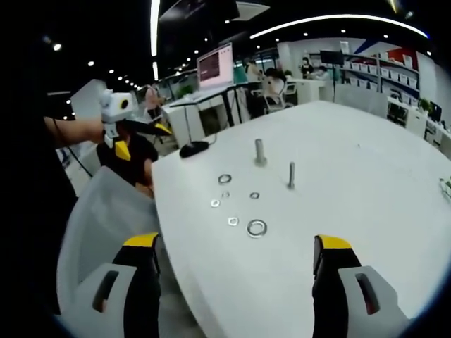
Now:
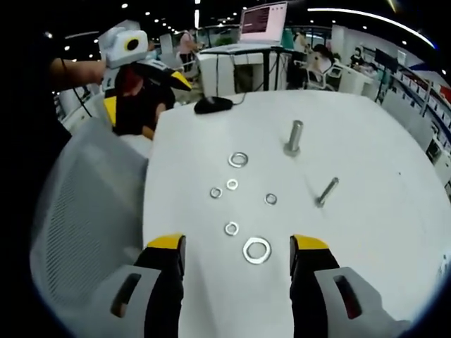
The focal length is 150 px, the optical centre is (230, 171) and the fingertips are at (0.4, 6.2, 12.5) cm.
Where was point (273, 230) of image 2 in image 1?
[263, 213]
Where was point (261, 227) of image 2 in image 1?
[254, 213]
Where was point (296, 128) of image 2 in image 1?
[258, 145]
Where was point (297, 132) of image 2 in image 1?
[259, 147]
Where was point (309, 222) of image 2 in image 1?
[286, 201]
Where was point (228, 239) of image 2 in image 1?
[233, 228]
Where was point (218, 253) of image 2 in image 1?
[229, 239]
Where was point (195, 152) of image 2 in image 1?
[190, 183]
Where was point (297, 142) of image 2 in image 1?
[262, 154]
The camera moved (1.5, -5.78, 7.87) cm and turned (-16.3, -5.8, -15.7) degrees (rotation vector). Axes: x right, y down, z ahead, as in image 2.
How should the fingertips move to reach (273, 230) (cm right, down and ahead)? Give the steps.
Match in image 1: (263, 213)
Lens distortion: small
Without the rotation = (263, 213) rotated by (16.3, 5.8, 15.7) degrees = (271, 179)
Parallax in y = 179 - 230 = -51 px
Pixels from centre = 179 - 171 = 8 px
Depth = (focal length × move down - pixels from centre × move ahead) / parallax = (150 × (-5.78) - 8 × 7.87) / (-51) = (-867 - 62.96) / (-51) = -929.96 / (-51) = 18.2 cm
Right of the camera ≈ 5.6 cm
Down from the camera ≈ 7.8 cm
Offset = (right, down, depth) - fingertips = (5.6, 7.8, 18.2) - (0.4, 6.2, 12.5) = (5.2, 1.6, 5.7) cm
Between the fingers? no
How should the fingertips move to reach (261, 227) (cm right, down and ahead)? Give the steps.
Match in image 1: (254, 213)
Lens distortion: small
Without the rotation = (254, 213) rotated by (16.3, 5.8, 15.7) degrees = (262, 177)
Parallax in y = 177 - 227 = -50 px
Pixels from centre = 177 - 171 = 6 px
Depth = (focal length × move down - pixels from centre × move ahead) / parallax = (150 × (-5.78) - 6 × 7.87) / (-50) = (-867 - 47.22) / (-50) = -914.22 / (-50) = 18.3 cm
Right of the camera ≈ 4.1 cm
Down from the camera ≈ 7.2 cm
Offset = (right, down, depth) - fingertips = (4.1, 7.2, 18.3) - (0.4, 6.2, 12.5) = (3.7, 1.0, 5.8) cm
Between the fingers? no
